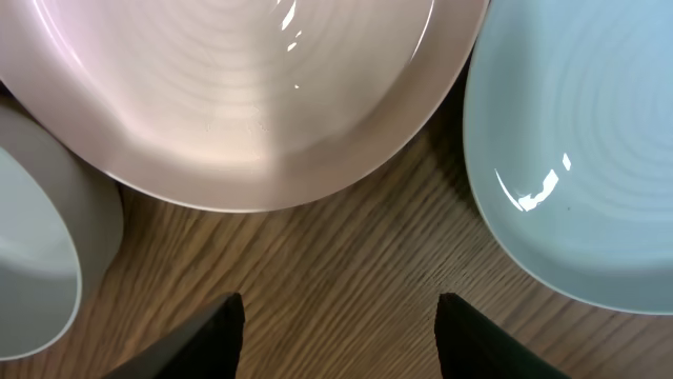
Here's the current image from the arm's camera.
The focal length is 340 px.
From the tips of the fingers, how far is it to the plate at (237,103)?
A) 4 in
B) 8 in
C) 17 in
A) 4 in
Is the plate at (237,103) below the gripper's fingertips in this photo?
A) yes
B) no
B) no
